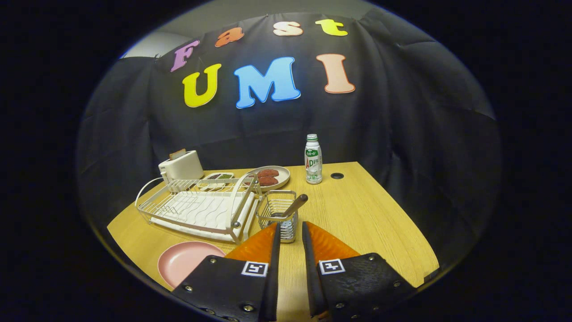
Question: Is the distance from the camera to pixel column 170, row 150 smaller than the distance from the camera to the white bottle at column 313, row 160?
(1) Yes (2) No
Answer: 2

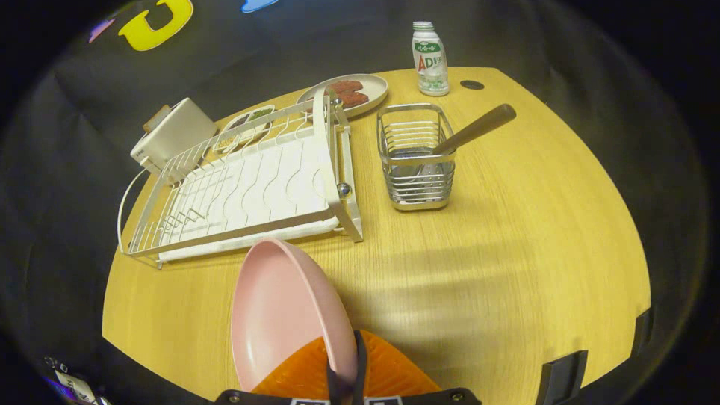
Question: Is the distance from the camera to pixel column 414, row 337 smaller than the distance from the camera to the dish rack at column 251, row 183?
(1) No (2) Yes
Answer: 2

